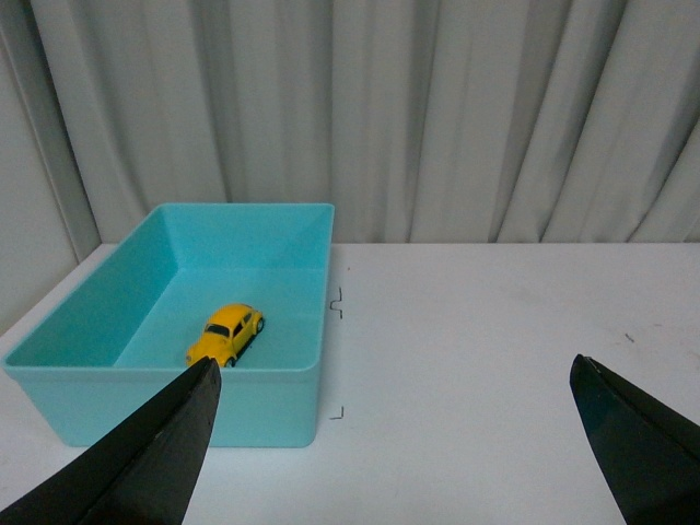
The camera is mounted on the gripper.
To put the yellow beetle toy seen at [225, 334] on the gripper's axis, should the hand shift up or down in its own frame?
Down.
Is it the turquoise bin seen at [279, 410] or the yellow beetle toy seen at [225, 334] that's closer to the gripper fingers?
The turquoise bin.
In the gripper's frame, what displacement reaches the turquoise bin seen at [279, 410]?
Left by 6.3 cm, down by 19.6 cm, forward by 16.2 cm.
